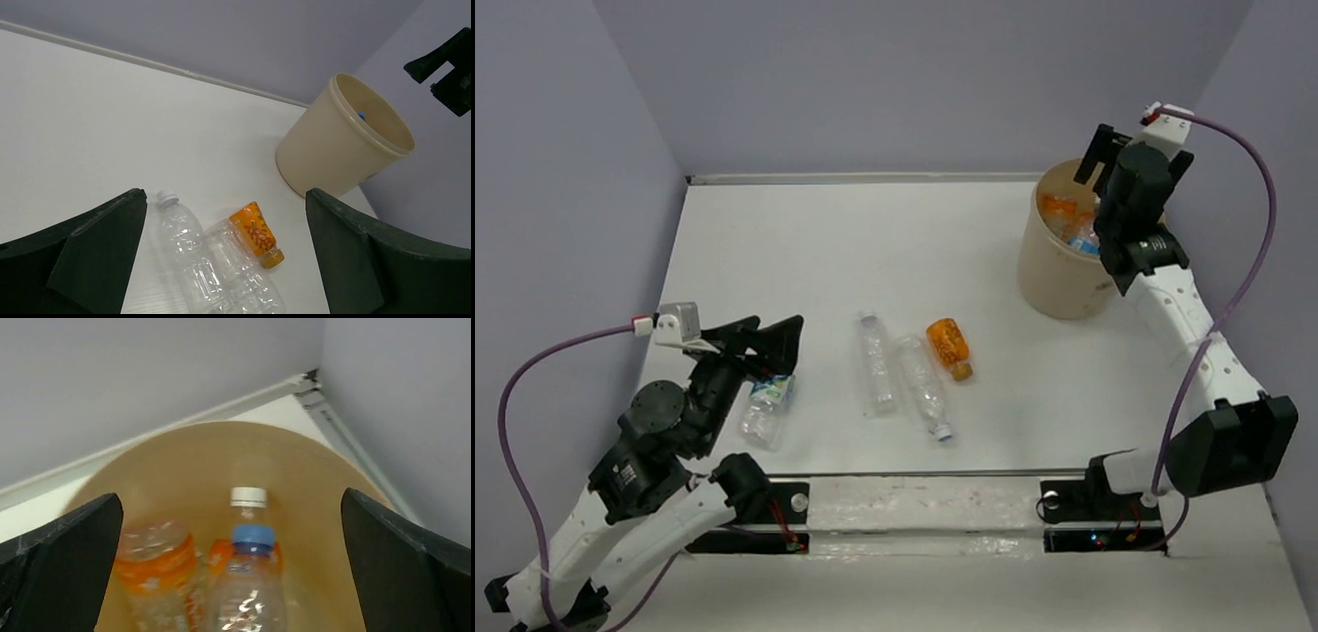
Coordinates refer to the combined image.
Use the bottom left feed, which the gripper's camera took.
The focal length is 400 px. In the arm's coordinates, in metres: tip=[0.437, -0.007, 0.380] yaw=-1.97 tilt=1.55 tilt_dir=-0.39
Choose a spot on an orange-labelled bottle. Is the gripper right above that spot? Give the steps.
Orange-labelled bottle: pixel (155, 582)
Where the gripper would land: (264, 621)
Gap right in the picture: about -0.077 m
Gap up in the picture: about 0.027 m
Picture right, in the arm's axes = (cos(yaw), sin(yaw)) = (cos(-1.97), sin(-1.97)) = (-0.389, -0.921)
Picture up, in the arm's axes = (-sin(yaw), cos(yaw)) = (0.921, -0.389)
Move = gap right * picture right + gap up * picture up = -0.077 * (-0.389, -0.921) + 0.027 * (0.921, -0.389) = (0.055, 0.060) m
Goal = tip + move = (0.437, -0.007) + (0.055, 0.060) = (0.492, 0.053) m
Length of the move = sqrt(0.055^2 + 0.060^2) = 0.081 m
Lined up (within 0.02 m)? 0.081 >= 0.02, so no
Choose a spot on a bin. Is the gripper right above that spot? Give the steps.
Bin: pixel (325, 477)
Where the gripper would land: (264, 621)
Gap right in the picture: about 0.049 m
Gap up in the picture: about 0.086 m
Picture right, in the arm's axes = (cos(yaw), sin(yaw)) = (cos(-1.97), sin(-1.97)) = (-0.389, -0.921)
Picture up, in the arm's axes = (-sin(yaw), cos(yaw)) = (0.921, -0.389)
Move = gap right * picture right + gap up * picture up = 0.049 * (-0.389, -0.921) + 0.086 * (0.921, -0.389) = (0.060, -0.079) m
Goal = tip + move = (0.437, -0.007) + (0.060, -0.079) = (0.497, -0.086) m
Length of the move = sqrt(0.060^2 + (-0.079)^2) = 0.099 m
Lined up (within 0.02 m)? 0.099 >= 0.02, so no
